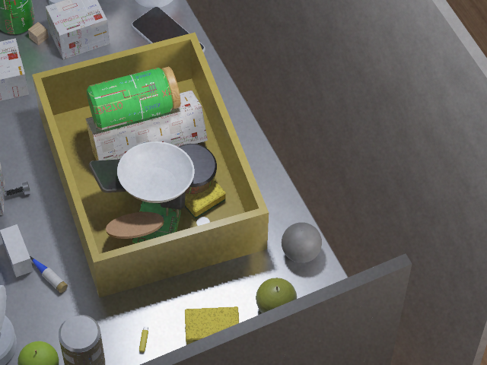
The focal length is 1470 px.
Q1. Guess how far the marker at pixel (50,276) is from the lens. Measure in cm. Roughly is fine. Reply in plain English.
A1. The camera is 247 cm from the marker at pixel (50,276).

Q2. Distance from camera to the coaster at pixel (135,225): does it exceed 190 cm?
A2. Yes.

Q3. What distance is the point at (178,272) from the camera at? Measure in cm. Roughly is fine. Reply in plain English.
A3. 249 cm or so.

